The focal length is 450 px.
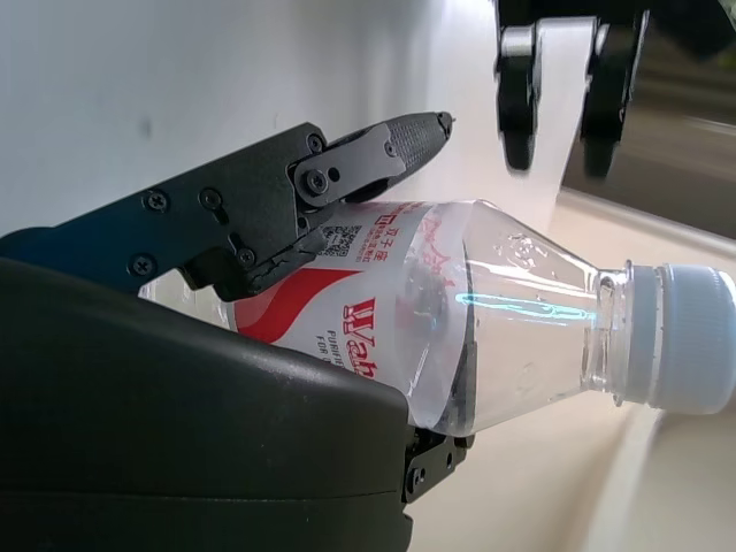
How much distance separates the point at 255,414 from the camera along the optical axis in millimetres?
62

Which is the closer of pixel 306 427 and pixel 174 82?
pixel 306 427

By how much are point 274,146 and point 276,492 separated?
6.0 centimetres

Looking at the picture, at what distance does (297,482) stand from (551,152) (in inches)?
24.11

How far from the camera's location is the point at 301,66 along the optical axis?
19.2cm

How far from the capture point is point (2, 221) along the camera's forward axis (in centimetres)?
13.3

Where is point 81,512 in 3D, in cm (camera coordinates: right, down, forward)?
(-3.2, 2.5, 4.8)

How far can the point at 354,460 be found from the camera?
0.077 meters

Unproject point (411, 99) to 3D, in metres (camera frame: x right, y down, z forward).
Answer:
(0.020, -0.105, 0.268)

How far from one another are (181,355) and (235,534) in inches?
1.04

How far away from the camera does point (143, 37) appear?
141 millimetres

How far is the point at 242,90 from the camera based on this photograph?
0.175m

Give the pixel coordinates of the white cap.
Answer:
(696, 336)

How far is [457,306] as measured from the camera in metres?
0.092

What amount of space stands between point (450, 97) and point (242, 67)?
17.4 centimetres

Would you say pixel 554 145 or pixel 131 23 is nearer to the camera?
pixel 131 23

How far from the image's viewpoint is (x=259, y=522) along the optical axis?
2.50 inches

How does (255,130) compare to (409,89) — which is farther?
(409,89)
